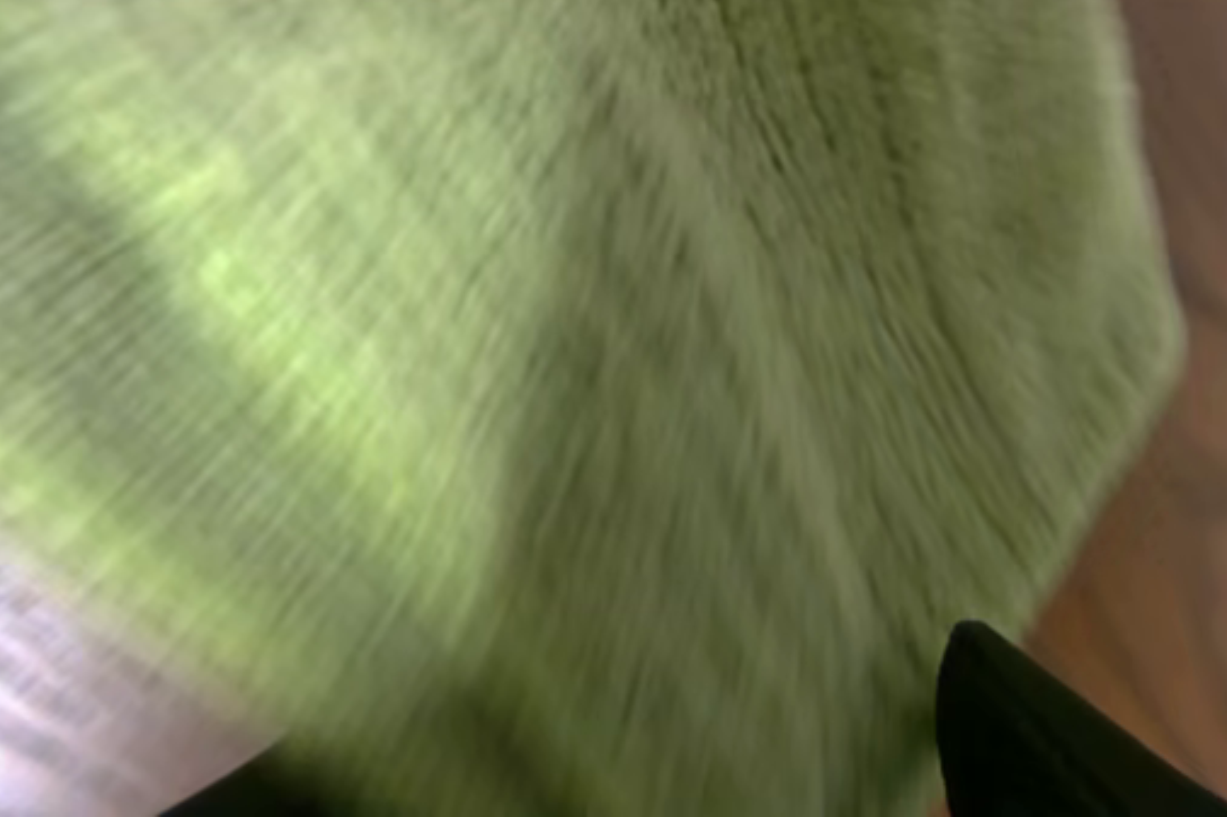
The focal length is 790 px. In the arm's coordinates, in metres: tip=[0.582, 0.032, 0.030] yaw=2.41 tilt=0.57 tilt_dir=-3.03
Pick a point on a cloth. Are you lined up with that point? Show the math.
Cloth: at (554, 318)
Where the gripper would land: (618, 581)
Offset right in the picture ≈ -0.011 m
Offset up in the picture ≈ 0.042 m
Picture right, in the arm's axes = (cos(yaw), sin(yaw)) = (cos(2.41), sin(2.41)) = (-0.744, 0.668)
Picture up, in the arm's axes = (-sin(yaw), cos(yaw)) = (-0.668, -0.744)
Move = offset right × picture right + offset up × picture up = -0.011 × (-0.744, 0.668) + 0.042 × (-0.668, -0.744) = (-0.020, -0.039) m
Target = tip + move = (0.582, 0.032) + (-0.020, -0.039) = (0.562, -0.007) m
Distance to move = √((-0.020)² + (-0.039)²) = 0.044 m
Lined up (within 0.02 m)? 0.044 ≥ 0.02, so no
